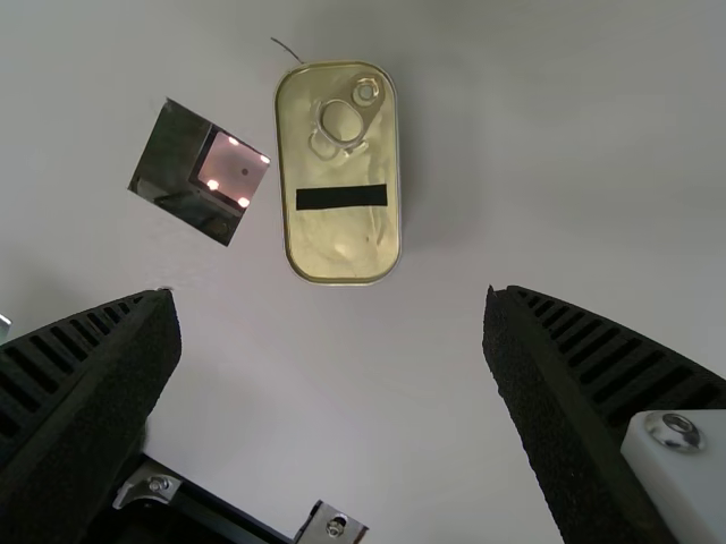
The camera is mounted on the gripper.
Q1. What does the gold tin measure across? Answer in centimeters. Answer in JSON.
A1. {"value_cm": 5.3}

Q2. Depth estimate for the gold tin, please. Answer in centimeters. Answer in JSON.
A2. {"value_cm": 20.4}

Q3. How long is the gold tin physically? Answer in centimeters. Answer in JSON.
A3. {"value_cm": 9.9}

